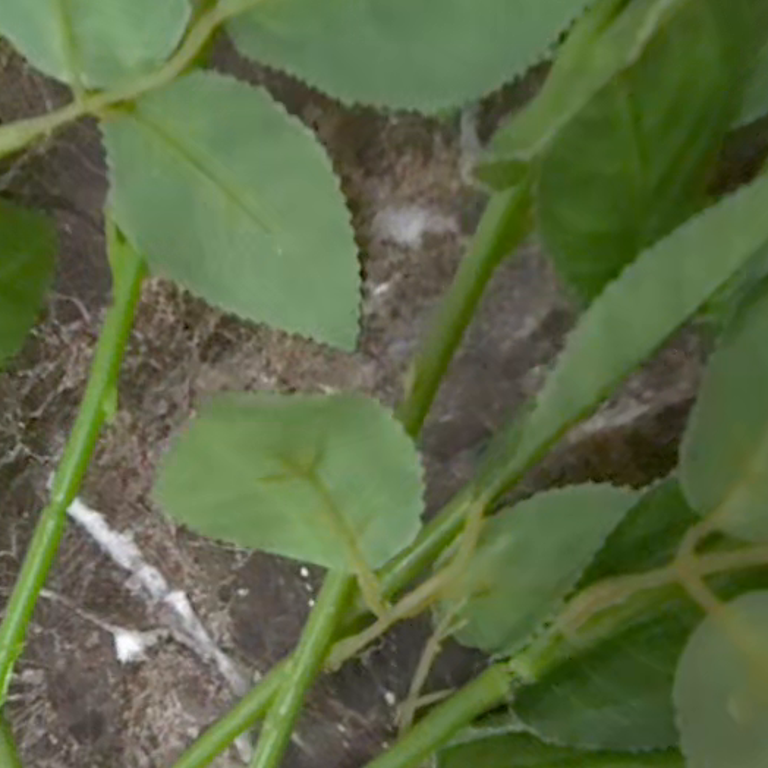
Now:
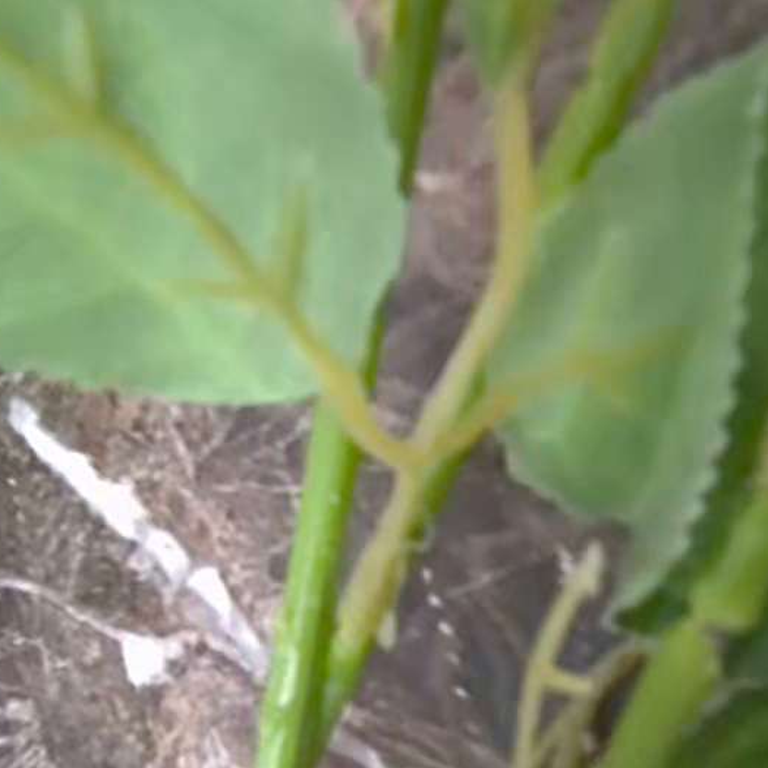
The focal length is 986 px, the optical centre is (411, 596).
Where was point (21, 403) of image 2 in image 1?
[58, 476]
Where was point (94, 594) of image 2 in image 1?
[97, 602]
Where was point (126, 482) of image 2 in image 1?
[128, 534]
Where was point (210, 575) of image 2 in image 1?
[179, 595]
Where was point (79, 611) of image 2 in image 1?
[86, 612]
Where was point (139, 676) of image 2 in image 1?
[125, 655]
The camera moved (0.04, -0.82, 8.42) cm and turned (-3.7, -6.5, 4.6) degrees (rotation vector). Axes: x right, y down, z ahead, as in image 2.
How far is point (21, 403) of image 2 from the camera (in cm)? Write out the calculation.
Same point in image 1: (58, 476)
Lens distortion: small, but non-square pixels can throw off triangulation
Depth by eye ≈ 14.5 cm
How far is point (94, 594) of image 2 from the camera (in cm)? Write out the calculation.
Same point in image 1: (97, 602)
Lens distortion: small
With the camera's turn undone = (97, 602) rotated by (3.7, 6.5, -4.6) degrees = (215, 559)
Shift in x = 215 - 94 = 121 px
Pixels from centre = 215 - 411 = -196 px
Depth = (focal length · move right - pixels from centre · move ahead) / shift = (986 · 0.04 - (-196) · 8.42) / 121 = (39.44 - (-1650.32)) / 121 = 1689.76 / 121 = 14.0 cm
